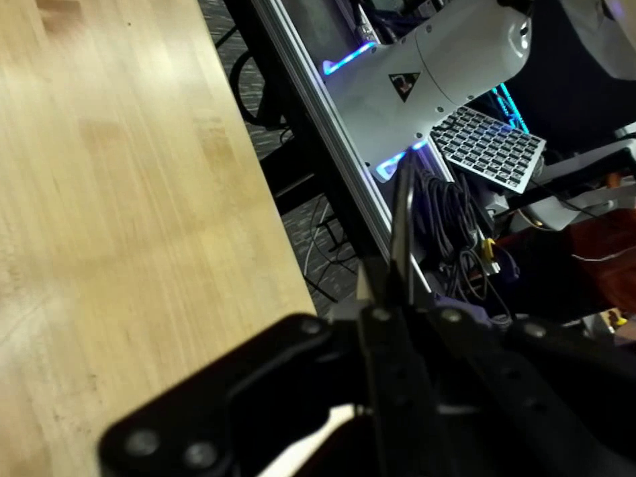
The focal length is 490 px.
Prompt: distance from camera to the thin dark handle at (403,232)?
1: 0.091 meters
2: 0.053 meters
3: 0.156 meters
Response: 3

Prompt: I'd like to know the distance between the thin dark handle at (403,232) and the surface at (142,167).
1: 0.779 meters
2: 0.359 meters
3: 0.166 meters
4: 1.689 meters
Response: 3

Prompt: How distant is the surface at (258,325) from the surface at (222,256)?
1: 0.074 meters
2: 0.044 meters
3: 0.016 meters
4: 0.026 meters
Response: 2

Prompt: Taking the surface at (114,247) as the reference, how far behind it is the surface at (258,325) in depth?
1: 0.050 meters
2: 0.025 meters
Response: 1

